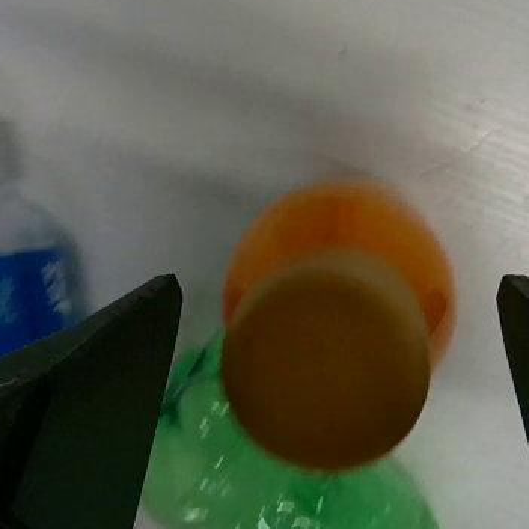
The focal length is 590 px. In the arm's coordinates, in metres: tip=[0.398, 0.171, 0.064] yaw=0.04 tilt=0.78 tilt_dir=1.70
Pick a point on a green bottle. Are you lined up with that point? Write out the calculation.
Green bottle: at (214, 487)
Where the gripper would land if lowered straight down: (337, 291)
Offset right in the image ≈ -0.043 m
Offset up in the image ≈ -0.069 m
Image right, in the arm's axes = (cos(yaw), sin(yaw)) = (cos(0.04), sin(0.04)) = (0.999, 0.040)
Image up, in the arm's axes = (-sin(yaw), cos(yaw)) = (-0.040, 0.999)
Move = offset right × image right + offset up × image up = -0.043 × (0.999, 0.040) + (-0.069) × (-0.040, 0.999) = (-0.040, -0.071) m
Target = tip + move = (0.398, 0.171) + (-0.040, -0.071) = (0.358, 0.100) m
Distance to move = √((-0.040)² + (-0.071)²) = 0.081 m
Lined up (within 0.02 m)? 0.081 ≥ 0.02, so no
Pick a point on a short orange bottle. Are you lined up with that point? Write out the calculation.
Short orange bottle: at (339, 288)
Where the gripper would land if lowered straight down: (337, 291)
Offset right in the image ≈ 0.005 m
Offset up in the image ≈ 0.011 m
Image right, in the arm's axes = (cos(yaw), sin(yaw)) = (cos(0.04), sin(0.04)) = (0.999, 0.040)
Image up, in the arm's axes = (-sin(yaw), cos(yaw)) = (-0.040, 0.999)
Move = offset right × image right + offset up × image up = 0.005 × (0.999, 0.040) + 0.011 × (-0.040, 0.999) = (0.005, 0.011) m
Target = tip + move = (0.398, 0.171) + (0.005, 0.011) = (0.403, 0.182) m
Distance to move = √(0.005² + 0.011²) = 0.012 m
Lined up (within 0.02 m)? 0.012 < 0.02, so yes
